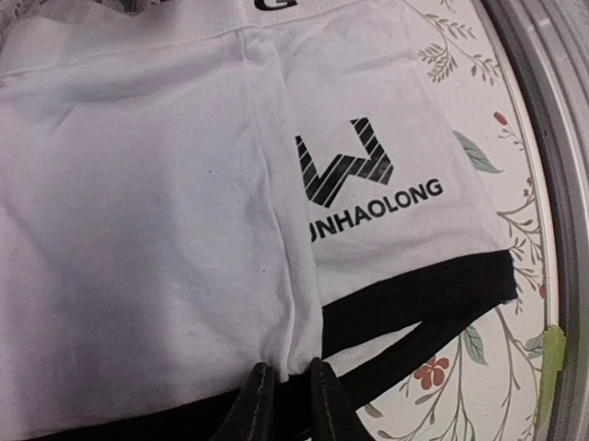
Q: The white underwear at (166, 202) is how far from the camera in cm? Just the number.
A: 9.8
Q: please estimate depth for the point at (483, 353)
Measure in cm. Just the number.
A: 10.8
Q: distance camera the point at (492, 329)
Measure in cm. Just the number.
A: 11.0
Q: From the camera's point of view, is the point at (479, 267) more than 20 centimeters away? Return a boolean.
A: false
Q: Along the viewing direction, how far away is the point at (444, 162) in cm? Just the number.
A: 11.0
